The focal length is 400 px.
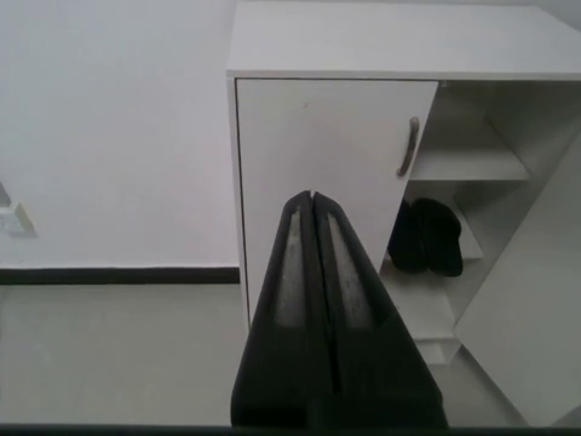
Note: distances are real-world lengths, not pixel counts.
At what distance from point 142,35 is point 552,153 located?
668 mm

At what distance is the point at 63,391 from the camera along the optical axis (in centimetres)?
88.5

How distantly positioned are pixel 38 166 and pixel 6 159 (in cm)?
6.0

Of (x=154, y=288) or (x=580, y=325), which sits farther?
(x=154, y=288)

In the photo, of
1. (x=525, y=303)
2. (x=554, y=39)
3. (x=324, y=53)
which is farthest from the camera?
(x=525, y=303)

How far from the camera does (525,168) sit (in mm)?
662

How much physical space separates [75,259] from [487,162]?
97.4cm

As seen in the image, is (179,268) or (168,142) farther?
(179,268)

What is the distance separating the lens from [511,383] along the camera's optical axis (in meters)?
0.756

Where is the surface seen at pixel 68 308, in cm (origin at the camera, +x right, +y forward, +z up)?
(-58.9, 103.0, -23.9)

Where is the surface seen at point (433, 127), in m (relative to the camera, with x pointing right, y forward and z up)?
(0.265, 0.744, 0.167)

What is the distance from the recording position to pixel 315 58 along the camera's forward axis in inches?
17.39

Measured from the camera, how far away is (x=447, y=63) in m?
0.448

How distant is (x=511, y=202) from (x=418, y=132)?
0.321 meters

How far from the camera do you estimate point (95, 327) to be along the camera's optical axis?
0.997 meters

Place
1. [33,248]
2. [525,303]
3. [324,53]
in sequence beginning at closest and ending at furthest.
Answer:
[324,53] < [525,303] < [33,248]

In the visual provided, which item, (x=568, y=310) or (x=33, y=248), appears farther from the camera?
(x=33, y=248)

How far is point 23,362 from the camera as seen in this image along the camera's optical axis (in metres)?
0.924

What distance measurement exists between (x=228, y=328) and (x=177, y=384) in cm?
18.0

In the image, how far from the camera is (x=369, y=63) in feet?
1.438

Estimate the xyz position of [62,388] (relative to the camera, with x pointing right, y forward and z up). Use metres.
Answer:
(-0.525, 0.889, -0.391)

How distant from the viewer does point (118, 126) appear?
756 millimetres

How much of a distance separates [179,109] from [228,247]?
1.308 feet
